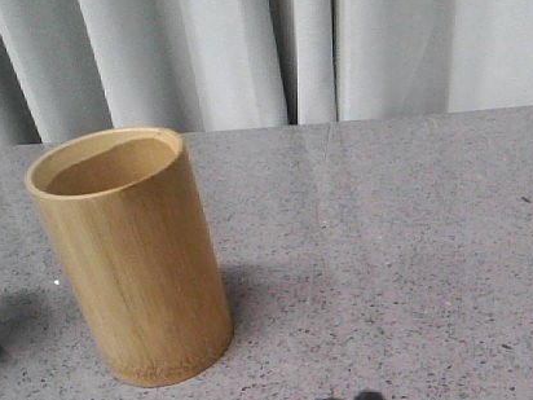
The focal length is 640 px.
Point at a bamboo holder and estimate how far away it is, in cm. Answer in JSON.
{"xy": [115, 193], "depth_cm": 30.1}
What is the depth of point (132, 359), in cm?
36.1
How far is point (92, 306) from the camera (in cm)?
34.1
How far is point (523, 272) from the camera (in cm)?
43.3
